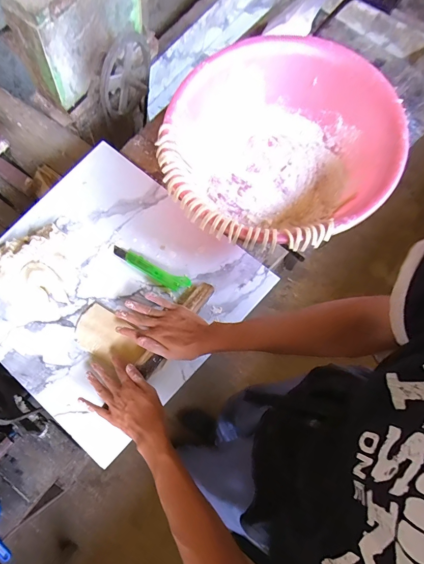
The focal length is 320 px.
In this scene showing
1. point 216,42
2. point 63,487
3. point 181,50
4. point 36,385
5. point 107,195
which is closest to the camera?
point 36,385

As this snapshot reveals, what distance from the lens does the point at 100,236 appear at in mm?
679

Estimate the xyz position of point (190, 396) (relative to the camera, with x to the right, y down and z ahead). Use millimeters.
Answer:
(-101, 496, 1288)

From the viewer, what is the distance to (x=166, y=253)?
676 mm

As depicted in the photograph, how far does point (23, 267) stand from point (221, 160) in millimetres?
464

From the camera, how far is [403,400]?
0.316 meters

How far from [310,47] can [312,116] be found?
0.112m

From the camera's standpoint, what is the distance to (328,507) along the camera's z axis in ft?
1.097

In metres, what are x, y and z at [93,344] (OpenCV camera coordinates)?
(-0.233, 0.125, 0.578)

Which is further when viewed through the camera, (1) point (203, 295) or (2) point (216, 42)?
(2) point (216, 42)

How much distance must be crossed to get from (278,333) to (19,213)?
1.094 m

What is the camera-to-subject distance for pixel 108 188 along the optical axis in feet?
2.368

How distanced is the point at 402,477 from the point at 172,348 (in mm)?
357

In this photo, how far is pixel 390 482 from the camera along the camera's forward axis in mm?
271

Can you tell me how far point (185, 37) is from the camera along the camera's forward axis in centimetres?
189.4

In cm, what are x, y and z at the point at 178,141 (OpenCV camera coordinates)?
(-7.7, -24.7, 67.5)

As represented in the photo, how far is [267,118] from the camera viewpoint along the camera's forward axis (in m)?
0.825

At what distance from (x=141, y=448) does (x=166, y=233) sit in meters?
0.433

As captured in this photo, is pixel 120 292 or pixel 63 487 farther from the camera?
pixel 63 487

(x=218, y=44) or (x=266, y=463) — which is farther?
(x=218, y=44)

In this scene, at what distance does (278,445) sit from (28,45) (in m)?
1.094

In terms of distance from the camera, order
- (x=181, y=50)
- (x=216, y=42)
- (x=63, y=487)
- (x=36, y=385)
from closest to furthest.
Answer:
(x=36, y=385) < (x=63, y=487) < (x=181, y=50) < (x=216, y=42)

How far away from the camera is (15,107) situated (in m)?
1.071
